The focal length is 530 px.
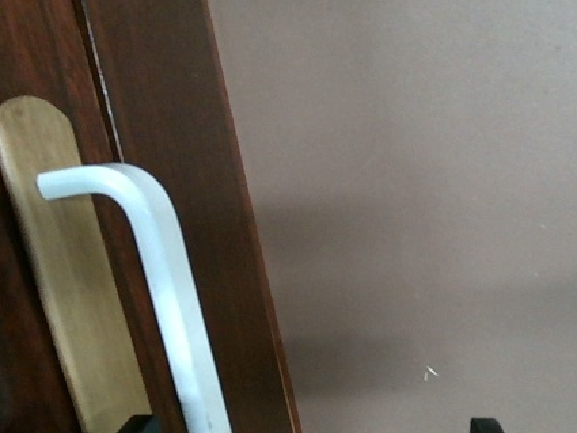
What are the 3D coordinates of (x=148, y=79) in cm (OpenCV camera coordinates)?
(-5.6, -5.6, 22.6)

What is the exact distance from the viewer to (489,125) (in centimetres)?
25.8

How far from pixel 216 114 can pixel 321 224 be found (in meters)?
0.08

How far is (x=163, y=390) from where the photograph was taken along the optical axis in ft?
0.64

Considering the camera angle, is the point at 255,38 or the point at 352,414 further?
the point at 352,414

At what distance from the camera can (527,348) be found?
27.1cm

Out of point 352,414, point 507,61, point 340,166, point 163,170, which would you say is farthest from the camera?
point 352,414

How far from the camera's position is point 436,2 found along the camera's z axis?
0.26 m

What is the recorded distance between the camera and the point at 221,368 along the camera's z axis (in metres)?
0.24

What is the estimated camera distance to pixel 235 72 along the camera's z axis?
29.2 cm

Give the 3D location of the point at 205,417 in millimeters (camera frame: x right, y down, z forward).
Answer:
(-23, 57, 150)

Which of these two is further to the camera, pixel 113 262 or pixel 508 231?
pixel 508 231

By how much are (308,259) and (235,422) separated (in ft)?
0.32

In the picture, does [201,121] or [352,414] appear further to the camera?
[352,414]

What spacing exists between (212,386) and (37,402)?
4.5cm

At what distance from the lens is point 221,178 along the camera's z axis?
277mm

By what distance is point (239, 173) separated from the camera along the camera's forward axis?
0.30 m

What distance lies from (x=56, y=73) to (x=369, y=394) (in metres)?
0.23

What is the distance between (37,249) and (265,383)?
0.547ft

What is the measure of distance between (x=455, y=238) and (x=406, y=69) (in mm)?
91

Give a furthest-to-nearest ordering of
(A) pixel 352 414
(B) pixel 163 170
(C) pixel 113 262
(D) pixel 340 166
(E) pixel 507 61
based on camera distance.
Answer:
(A) pixel 352 414 → (D) pixel 340 166 → (E) pixel 507 61 → (B) pixel 163 170 → (C) pixel 113 262

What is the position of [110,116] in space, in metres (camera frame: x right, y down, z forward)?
(-0.062, -0.035, 0.197)

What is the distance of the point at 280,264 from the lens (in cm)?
30.4
